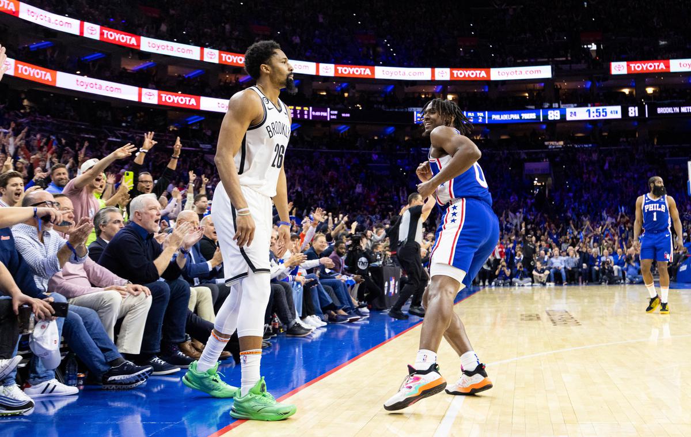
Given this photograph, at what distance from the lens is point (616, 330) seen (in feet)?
22.4

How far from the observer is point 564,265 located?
20.0 m

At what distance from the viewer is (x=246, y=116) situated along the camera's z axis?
324 cm

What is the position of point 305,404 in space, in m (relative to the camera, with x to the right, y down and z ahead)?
(-0.24, 1.10, 3.47)

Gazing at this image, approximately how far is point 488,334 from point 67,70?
21226 millimetres

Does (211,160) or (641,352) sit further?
(211,160)

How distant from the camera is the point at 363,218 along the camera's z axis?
24516 millimetres

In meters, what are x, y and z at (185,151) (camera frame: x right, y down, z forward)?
(-7.22, -3.00, 26.38)

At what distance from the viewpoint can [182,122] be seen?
29.8 m

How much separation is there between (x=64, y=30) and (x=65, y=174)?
1923 cm

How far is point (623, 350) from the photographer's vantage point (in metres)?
5.37

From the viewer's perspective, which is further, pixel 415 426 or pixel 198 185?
pixel 198 185

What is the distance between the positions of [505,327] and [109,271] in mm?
4866

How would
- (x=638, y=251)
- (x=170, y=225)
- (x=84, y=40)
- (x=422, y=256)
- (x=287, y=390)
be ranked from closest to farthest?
(x=287, y=390), (x=170, y=225), (x=422, y=256), (x=638, y=251), (x=84, y=40)

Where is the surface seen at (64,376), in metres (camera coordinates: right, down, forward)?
(-1.99, 1.12, 4.13)

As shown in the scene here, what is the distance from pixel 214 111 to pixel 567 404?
84.7 feet

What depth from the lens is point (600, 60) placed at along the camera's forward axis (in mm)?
33094

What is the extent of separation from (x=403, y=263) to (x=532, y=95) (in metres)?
28.3

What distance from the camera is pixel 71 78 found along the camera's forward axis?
22109 mm

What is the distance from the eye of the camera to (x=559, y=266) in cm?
2000

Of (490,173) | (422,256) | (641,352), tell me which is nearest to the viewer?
(641,352)

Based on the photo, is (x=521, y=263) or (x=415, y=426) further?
(x=521, y=263)

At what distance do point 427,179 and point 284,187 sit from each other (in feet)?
3.34
